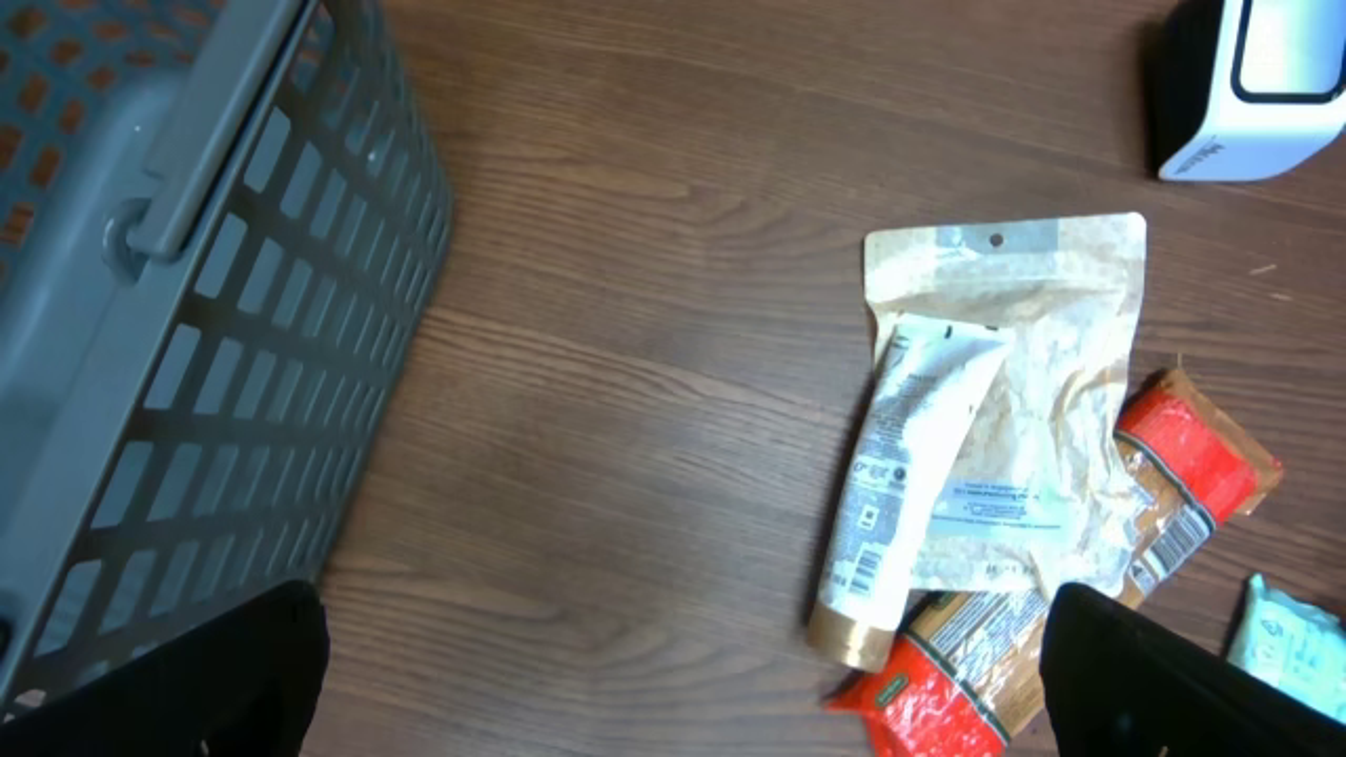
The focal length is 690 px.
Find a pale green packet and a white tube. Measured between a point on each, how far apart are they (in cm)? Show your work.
Pale green packet: pixel (1288, 650), depth ≈ 42.1 cm
White tube: pixel (947, 354), depth ≈ 40.9 cm
Offset across the image ≈ 28.5 cm
Depth offset = 42.1 - 40.9 = 1.2 cm
Distance = sqrt(offset across the image^2 + depth offset^2) = sqrt(28.5^2 + 1.2^2) = 28.5 cm
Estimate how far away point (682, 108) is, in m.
0.470
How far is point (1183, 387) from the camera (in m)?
0.433
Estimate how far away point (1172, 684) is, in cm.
6.8
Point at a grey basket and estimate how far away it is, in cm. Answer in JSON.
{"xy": [226, 198], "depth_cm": 18.6}
